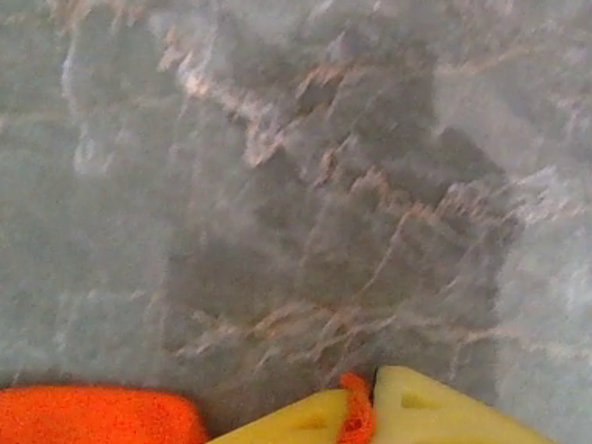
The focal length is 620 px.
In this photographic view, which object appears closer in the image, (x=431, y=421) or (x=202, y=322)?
(x=431, y=421)

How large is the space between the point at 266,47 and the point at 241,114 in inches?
0.41

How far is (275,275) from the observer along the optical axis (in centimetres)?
9.5

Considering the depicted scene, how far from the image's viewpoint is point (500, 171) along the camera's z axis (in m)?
0.090

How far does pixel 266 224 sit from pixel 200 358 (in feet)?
0.078

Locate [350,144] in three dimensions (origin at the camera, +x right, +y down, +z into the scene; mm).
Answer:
(8, -11, 90)

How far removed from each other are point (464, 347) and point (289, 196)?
36 millimetres

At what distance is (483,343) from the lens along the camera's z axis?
0.314 feet

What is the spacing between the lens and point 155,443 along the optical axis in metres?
0.099

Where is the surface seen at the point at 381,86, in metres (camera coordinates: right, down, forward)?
(0.013, -0.020, 0.088)

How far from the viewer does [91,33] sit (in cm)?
8.9

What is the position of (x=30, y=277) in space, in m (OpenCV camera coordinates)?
(-0.040, 0.008, 0.097)

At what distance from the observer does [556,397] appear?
0.097m

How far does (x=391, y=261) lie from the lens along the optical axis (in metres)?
0.094

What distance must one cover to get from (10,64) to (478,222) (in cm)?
7.3

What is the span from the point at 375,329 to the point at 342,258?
12 millimetres

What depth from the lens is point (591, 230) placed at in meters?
0.091

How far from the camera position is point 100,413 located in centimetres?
9.9

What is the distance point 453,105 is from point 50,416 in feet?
0.254

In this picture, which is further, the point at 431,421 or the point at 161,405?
the point at 161,405
